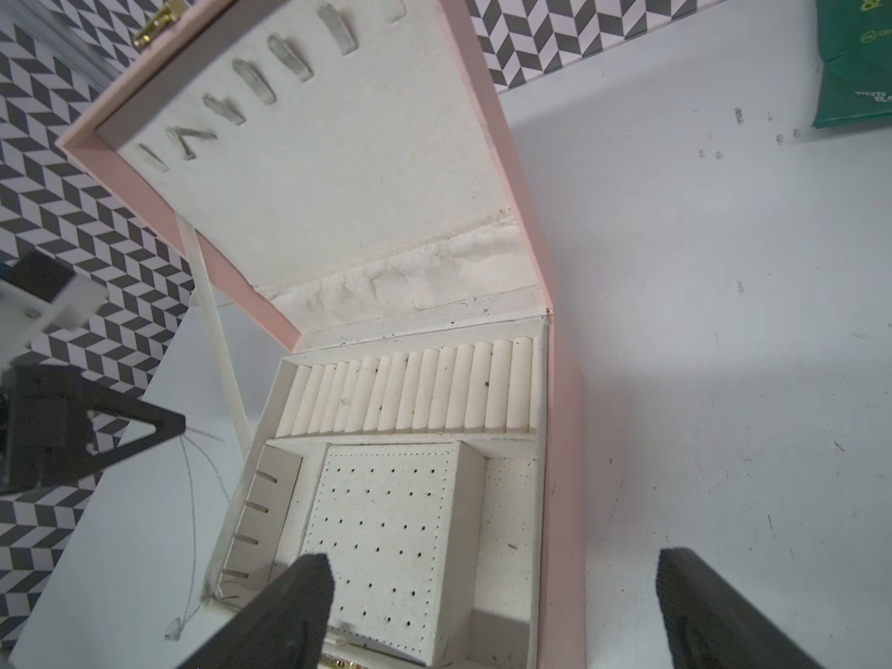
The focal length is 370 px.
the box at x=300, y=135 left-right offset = Left: 0.091 m
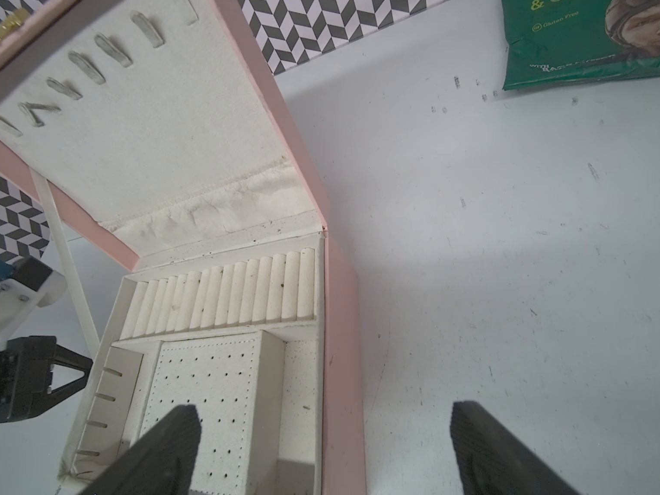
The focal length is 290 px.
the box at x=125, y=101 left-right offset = Left: 0.125 m
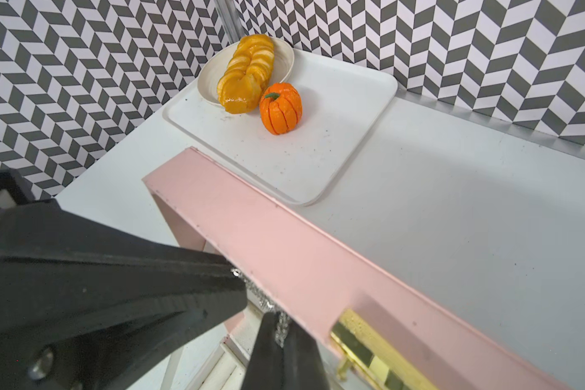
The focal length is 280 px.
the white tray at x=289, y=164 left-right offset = Right: 0.036 m
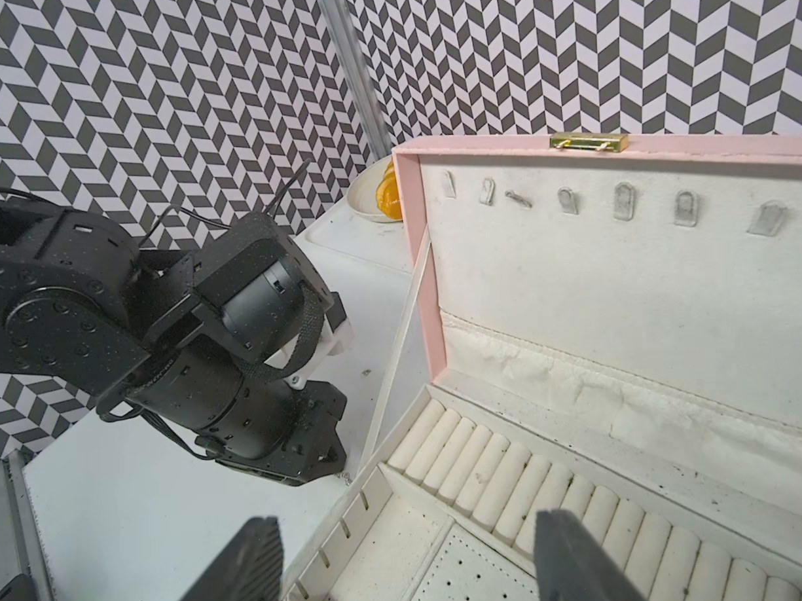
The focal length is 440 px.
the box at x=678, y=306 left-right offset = Right: 0.143 m
